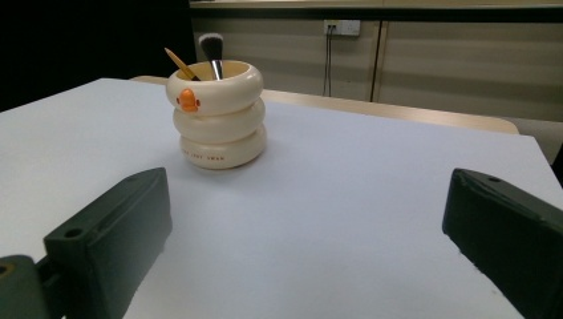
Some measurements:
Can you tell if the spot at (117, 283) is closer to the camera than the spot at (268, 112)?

Yes

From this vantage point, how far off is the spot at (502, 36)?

1.218 meters

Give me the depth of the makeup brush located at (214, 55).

0.325 meters

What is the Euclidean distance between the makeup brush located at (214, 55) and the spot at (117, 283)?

0.300 meters

